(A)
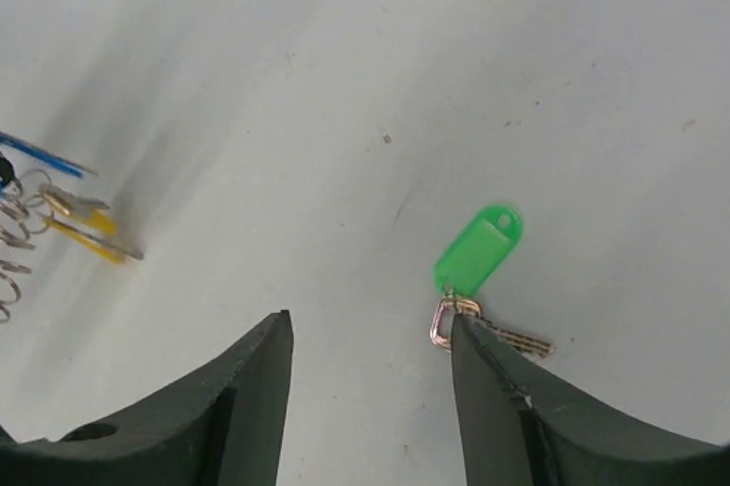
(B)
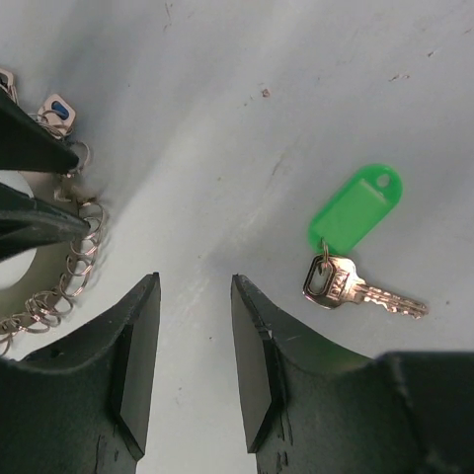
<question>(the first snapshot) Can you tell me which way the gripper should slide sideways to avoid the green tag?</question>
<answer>Left.</answer>
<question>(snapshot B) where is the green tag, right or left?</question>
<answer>Right.</answer>
